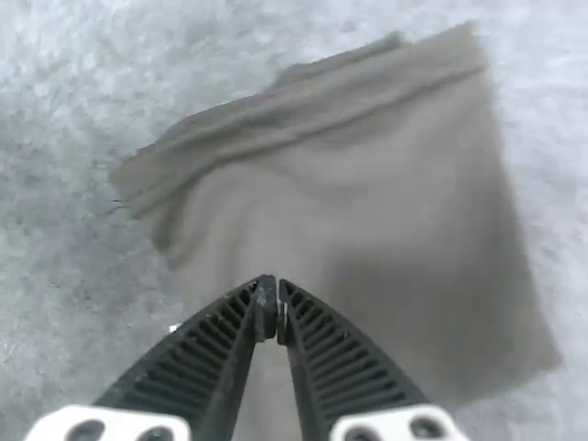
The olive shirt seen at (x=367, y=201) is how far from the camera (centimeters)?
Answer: It's about 20.8 centimeters away.
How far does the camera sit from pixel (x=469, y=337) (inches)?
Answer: Roughly 8.6 inches from the viewpoint.
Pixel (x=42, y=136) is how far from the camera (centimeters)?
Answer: That's 18.7 centimeters.
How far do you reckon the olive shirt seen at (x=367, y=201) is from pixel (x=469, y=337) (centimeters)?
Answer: Close to 9.0 centimeters.
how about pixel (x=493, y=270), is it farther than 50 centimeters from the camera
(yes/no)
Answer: no
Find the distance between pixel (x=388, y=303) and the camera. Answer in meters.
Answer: Roughly 0.214 meters.
